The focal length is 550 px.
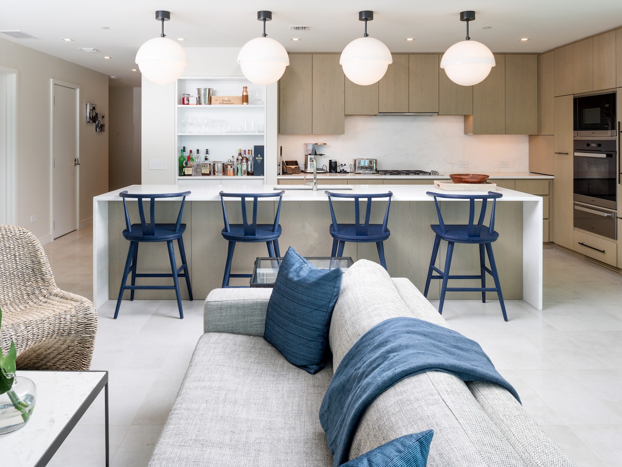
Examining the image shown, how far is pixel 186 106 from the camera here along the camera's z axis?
6.14m

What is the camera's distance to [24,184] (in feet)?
20.1

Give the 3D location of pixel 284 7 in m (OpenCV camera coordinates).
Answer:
(-0.21, -1.77, 4.31)

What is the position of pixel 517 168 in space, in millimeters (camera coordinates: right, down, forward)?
(2615, -819, 7068)

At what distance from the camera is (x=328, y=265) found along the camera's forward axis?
2902 mm

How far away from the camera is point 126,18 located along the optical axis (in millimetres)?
4643

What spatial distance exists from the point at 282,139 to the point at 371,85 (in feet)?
4.11

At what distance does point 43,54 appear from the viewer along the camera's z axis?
21.0 feet

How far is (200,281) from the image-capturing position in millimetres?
4322

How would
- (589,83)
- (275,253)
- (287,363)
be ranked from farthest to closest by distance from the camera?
1. (589,83)
2. (275,253)
3. (287,363)

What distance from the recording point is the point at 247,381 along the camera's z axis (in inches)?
73.3

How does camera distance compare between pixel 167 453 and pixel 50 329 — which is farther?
pixel 50 329

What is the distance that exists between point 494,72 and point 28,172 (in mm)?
5536

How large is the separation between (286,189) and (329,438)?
10.6ft

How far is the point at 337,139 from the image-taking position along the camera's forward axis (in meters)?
6.84

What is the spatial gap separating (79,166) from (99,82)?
4.90 feet

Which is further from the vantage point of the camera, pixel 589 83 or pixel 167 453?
pixel 589 83

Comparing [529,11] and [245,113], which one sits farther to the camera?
[245,113]

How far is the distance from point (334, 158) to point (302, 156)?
40cm

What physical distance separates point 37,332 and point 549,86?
5.99 metres

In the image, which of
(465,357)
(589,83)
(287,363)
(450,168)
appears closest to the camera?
(465,357)

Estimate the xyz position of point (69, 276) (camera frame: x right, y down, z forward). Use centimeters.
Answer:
(-221, 39, 500)

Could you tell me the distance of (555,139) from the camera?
6370 mm
